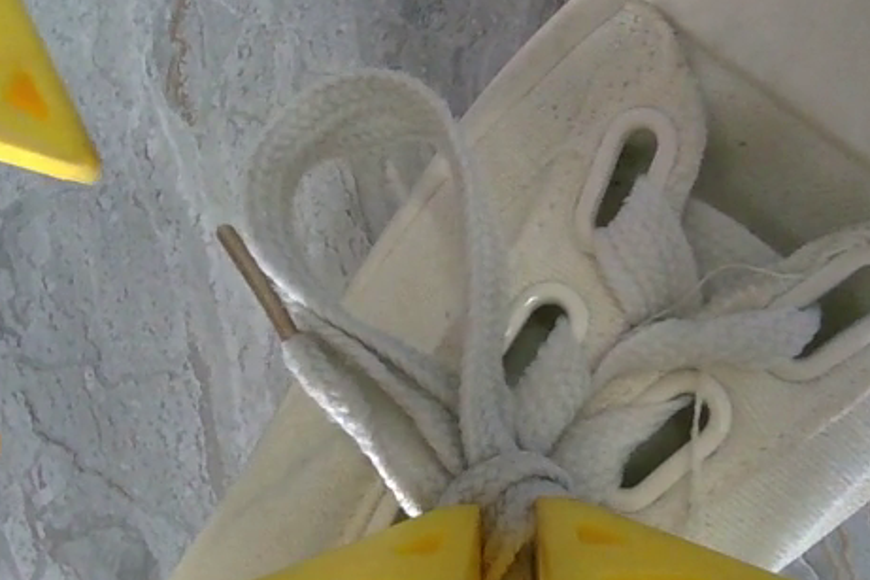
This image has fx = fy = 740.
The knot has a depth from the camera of 3.6 inches.
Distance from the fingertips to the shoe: 3.0 inches.
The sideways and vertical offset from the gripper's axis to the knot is 0.0 inches left and 0.3 inches up.
